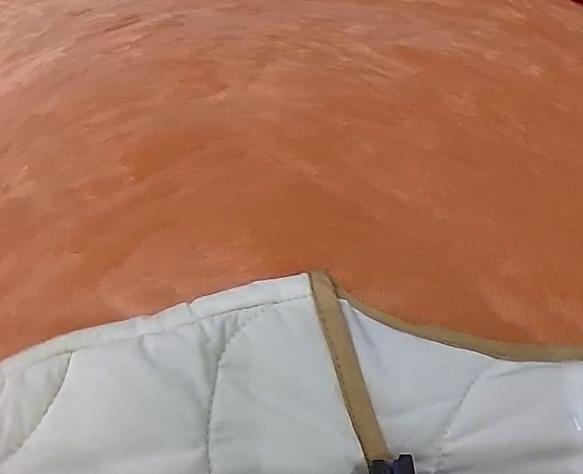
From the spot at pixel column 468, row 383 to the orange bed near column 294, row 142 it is thirteen centimetres.
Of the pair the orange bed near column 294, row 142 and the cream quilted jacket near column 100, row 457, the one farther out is the orange bed.
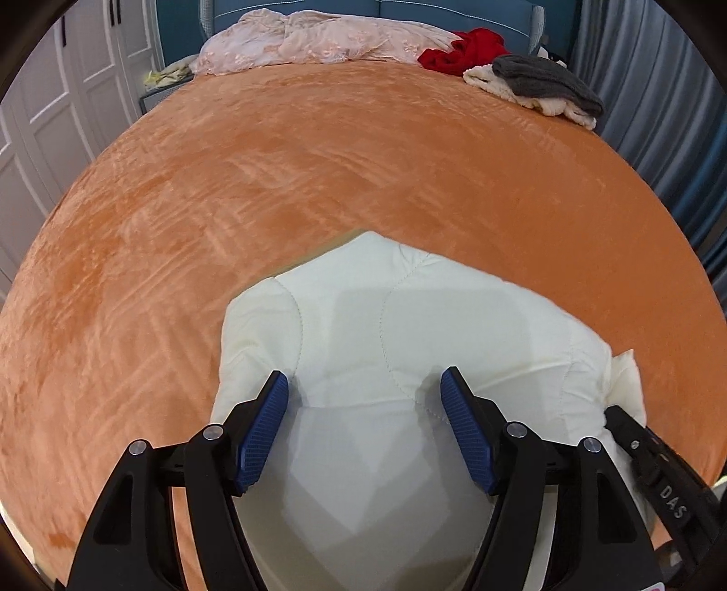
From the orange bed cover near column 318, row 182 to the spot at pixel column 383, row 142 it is fourteen centimetres.
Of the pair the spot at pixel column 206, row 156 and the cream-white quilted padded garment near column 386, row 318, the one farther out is the spot at pixel column 206, row 156.
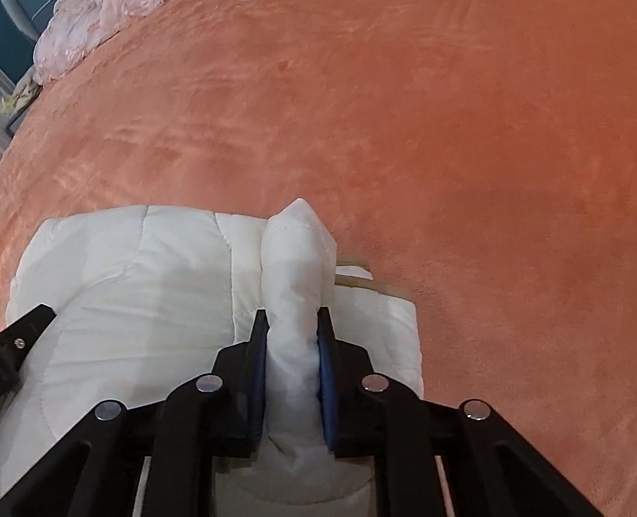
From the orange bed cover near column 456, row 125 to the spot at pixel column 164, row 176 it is twenty-five centimetres.
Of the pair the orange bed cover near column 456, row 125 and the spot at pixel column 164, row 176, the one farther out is the spot at pixel column 164, row 176.
